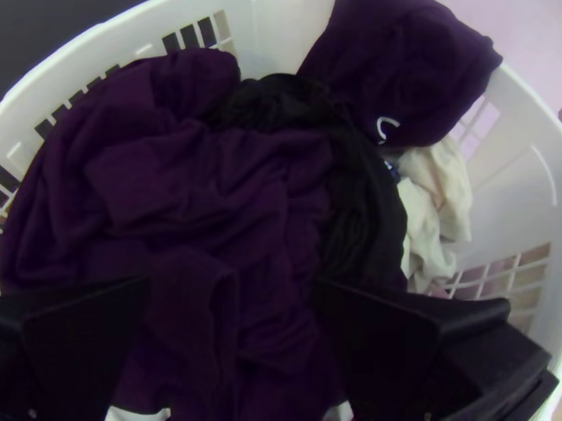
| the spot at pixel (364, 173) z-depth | 19.1 centimetres |
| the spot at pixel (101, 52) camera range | 16.6 centimetres |
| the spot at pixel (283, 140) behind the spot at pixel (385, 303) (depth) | 11.8 centimetres |
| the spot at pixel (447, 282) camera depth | 25.5 centimetres |
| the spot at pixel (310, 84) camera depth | 23.5 centimetres |
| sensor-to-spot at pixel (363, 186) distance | 19.1 centimetres |
